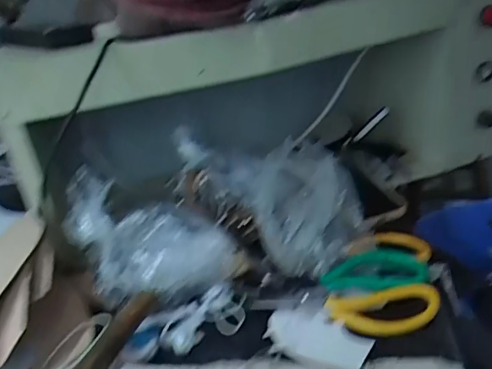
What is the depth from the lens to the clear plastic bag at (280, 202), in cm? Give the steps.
Edges: (185, 126), (318, 276)
Real size across the view ≈ 24.5 cm
Apparent size = √((318 - 185)² + (276 - 126)²) = 200 px
Focal length ≈ 490 px
Distance from the camera = focal length · real size / apparent size = 490 · 24.5 / 200 = 60.0 cm
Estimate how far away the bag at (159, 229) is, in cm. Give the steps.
Edges: (65, 193), (235, 266)
Real size across the view ≈ 19.8 cm
Apparent size = √((235 - 65)² + (266 - 193)²) = 185 px
Distance from the camera = focal length · real size / apparent size = 490 · 19.8 / 185 = 52.4 cm
